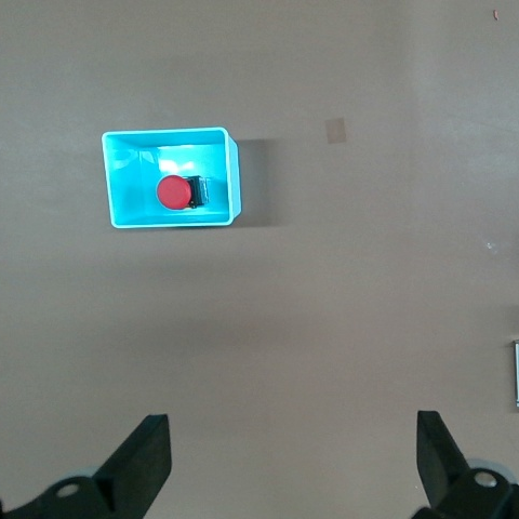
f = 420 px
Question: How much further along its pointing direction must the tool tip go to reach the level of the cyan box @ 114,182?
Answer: 33.3 cm

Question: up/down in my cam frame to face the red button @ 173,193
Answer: up

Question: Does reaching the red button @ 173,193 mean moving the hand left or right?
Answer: left

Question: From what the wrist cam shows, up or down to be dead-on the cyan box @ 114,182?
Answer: up

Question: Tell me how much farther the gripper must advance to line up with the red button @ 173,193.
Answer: 31.7 cm

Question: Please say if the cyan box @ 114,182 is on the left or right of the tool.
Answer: left

